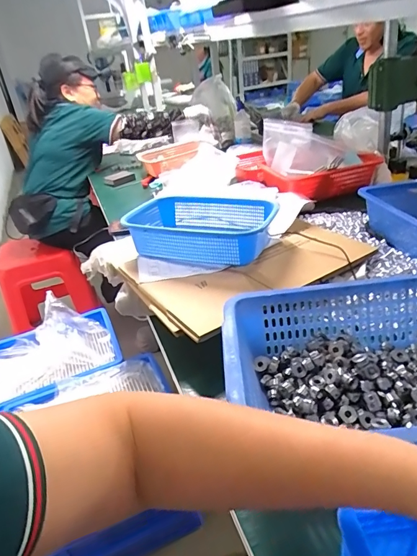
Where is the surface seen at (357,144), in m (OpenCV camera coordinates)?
(0.427, -0.380, 1.126)

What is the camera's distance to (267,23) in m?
0.825

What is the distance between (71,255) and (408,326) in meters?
1.429

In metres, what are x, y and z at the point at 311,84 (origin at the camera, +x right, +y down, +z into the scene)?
(0.485, -0.910, 1.849)

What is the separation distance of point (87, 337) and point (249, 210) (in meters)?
0.703

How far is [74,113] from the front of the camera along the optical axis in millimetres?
1476

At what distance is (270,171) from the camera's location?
3.746ft

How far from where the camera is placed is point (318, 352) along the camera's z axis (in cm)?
53.4

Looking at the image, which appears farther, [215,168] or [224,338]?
[215,168]

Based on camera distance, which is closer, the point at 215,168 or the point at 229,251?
the point at 229,251

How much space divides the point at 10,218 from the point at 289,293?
1.407m

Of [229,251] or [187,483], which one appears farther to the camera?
[229,251]

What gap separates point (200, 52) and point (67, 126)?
4.072ft

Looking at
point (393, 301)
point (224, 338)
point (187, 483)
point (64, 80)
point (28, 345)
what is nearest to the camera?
point (187, 483)

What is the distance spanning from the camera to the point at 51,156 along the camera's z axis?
5.340ft

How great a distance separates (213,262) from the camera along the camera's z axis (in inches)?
28.25

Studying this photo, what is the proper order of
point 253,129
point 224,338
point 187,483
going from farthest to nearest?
point 253,129, point 224,338, point 187,483

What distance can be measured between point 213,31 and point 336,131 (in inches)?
17.55

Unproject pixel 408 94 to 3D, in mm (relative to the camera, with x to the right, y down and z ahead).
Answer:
(512, -470, 1007)

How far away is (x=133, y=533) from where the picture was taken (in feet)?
3.113

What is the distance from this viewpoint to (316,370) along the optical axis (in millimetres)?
514

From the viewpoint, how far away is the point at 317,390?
48.9 cm

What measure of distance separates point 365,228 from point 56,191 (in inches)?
46.45
